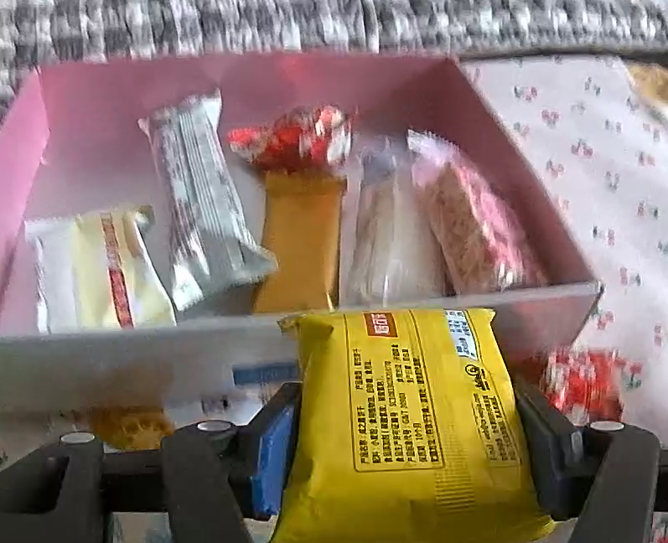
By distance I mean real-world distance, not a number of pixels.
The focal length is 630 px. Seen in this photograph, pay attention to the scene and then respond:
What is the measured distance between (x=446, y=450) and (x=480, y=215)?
0.158m

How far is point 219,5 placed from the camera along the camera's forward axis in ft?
1.225

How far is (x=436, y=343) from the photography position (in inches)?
5.74

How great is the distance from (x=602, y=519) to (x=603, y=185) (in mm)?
310

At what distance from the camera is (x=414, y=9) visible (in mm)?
403

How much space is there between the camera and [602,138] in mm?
373

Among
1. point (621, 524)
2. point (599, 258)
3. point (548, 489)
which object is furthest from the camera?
point (599, 258)

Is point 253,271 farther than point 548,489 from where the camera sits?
Yes

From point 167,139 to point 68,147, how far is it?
7.9 cm

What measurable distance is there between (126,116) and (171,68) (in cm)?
4.1

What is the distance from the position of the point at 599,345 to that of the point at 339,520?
0.191m

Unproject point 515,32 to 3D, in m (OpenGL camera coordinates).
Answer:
(0.128, 0.174, -0.414)

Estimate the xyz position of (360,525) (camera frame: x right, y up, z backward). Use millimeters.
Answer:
(4, -48, -112)

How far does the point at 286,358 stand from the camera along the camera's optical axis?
0.217 metres

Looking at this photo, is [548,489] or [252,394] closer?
[548,489]

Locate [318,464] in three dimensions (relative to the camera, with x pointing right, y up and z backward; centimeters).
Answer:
(-0.4, -3.8, -11.8)

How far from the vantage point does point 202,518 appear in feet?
0.252

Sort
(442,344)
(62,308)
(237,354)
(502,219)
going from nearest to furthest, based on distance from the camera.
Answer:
(442,344)
(237,354)
(62,308)
(502,219)

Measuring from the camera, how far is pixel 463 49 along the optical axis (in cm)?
40.3

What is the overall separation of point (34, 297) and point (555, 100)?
35.0cm

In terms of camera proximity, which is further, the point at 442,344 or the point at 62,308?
the point at 62,308

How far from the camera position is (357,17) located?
1.273 ft

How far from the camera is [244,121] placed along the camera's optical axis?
0.363 m
